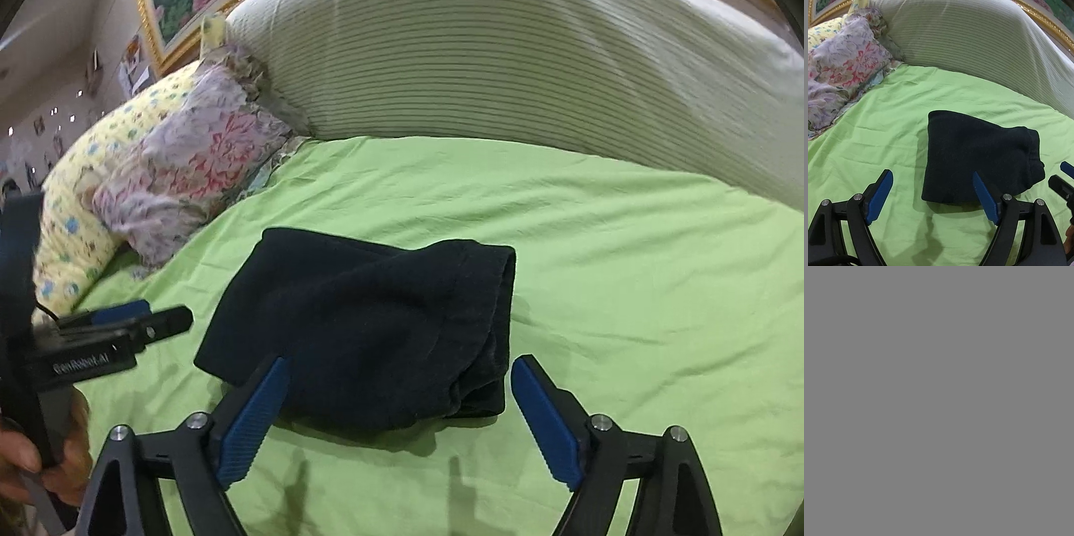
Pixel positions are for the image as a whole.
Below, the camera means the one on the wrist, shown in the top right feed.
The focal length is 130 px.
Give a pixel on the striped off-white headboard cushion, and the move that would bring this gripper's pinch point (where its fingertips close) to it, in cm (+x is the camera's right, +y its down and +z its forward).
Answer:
[976,45], offset (14.2, -36.1, 24.4)

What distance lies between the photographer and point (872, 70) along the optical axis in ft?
1.12

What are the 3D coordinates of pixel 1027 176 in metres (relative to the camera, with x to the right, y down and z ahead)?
(0.177, 0.086, 0.201)

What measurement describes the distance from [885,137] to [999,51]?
1.614 feet

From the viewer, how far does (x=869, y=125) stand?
0.903ft

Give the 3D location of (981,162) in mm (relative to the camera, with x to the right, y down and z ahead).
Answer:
(70, 51, 207)

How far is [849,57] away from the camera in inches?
9.90

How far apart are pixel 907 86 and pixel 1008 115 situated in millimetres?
337

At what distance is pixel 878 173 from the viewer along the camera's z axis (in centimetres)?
21.7

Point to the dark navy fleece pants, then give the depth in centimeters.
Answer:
(978, 159), 20.8 centimeters

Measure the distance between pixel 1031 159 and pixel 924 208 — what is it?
234 millimetres

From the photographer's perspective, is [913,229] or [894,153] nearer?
[913,229]

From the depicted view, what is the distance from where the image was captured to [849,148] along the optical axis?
0.23 metres

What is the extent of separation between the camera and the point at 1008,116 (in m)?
0.37

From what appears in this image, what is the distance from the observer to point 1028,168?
0.21 metres

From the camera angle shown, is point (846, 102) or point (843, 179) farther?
point (846, 102)

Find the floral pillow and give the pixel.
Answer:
[832, 74]

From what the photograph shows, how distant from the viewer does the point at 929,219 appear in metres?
0.18

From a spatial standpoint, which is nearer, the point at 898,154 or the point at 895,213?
the point at 895,213

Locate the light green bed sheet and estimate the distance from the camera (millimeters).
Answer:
(873,143), 252 millimeters

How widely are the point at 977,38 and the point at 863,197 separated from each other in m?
0.52
